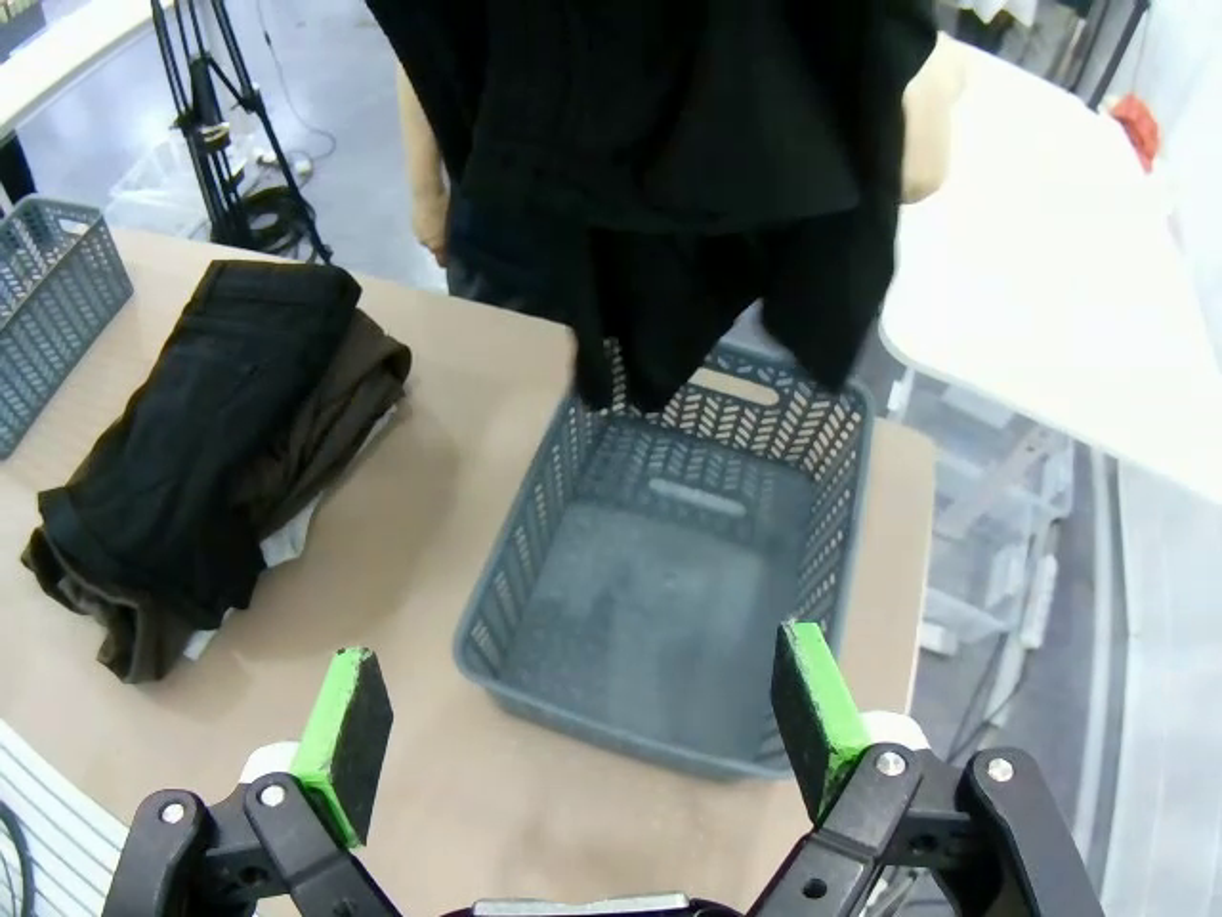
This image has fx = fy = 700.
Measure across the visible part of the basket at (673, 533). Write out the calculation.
Physical size ≈ 22.3 cm
Edge pixels: (519, 496), (845, 605)
Size in the image = √((845 - 519)² + (605 - 496)²) = 344 px
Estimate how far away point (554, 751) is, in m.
0.481
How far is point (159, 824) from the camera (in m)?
0.076
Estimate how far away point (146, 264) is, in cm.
73.1
